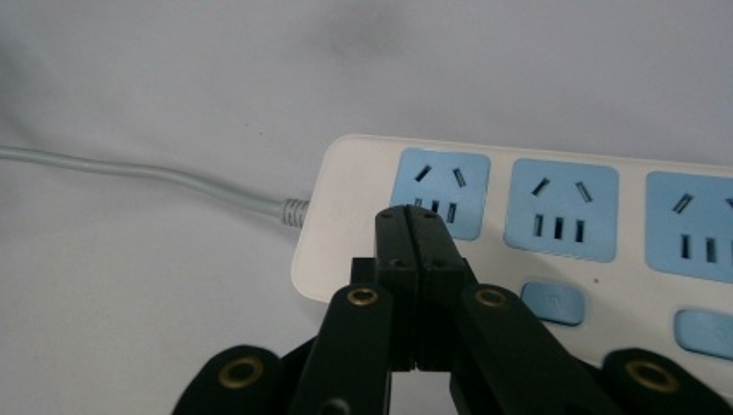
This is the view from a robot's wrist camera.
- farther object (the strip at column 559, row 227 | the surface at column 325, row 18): The surface at column 325, row 18
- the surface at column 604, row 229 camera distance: 121 millimetres
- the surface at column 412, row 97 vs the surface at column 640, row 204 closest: The surface at column 640, row 204
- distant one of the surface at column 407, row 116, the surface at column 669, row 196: The surface at column 407, row 116
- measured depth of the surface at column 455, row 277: 73 millimetres
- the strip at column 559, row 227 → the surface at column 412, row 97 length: 101 millimetres
